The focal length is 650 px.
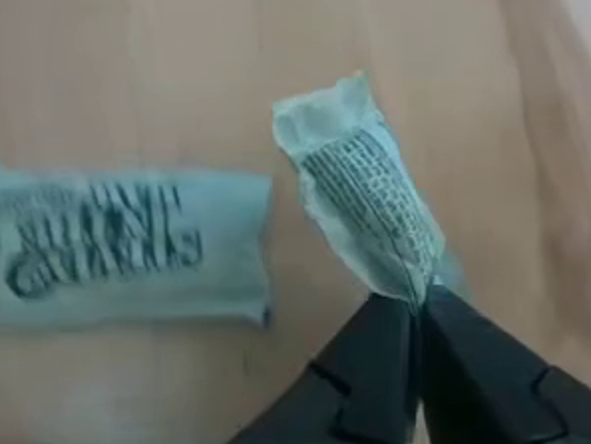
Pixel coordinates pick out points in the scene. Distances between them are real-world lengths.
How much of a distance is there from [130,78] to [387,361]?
82mm

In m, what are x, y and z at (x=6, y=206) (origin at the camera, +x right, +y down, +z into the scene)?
(-0.049, -0.003, 0.117)

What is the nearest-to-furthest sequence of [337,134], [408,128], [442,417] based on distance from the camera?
[442,417] < [337,134] < [408,128]

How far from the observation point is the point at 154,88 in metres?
0.130

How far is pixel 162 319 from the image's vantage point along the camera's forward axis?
0.386ft

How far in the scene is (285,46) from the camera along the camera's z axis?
13.6cm

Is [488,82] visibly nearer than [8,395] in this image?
No

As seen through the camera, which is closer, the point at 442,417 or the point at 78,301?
the point at 442,417

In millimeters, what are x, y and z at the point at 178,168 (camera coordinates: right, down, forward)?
(-22, -10, 126)

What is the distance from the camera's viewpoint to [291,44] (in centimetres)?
13.6

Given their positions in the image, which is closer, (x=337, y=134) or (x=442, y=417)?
(x=442, y=417)

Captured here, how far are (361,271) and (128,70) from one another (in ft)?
0.204

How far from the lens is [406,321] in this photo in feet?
0.295

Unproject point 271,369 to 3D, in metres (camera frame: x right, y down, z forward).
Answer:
(-0.004, 0.026, 0.117)

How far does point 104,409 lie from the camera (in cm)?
11.3

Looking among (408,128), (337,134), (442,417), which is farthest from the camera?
(408,128)

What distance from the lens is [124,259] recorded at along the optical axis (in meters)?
0.115

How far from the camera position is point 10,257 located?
11.4cm

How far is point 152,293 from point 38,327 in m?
0.020

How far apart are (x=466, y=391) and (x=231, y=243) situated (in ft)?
0.186

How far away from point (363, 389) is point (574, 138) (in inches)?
3.69

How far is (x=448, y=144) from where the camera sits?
134 millimetres

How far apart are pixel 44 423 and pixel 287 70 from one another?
0.258 feet
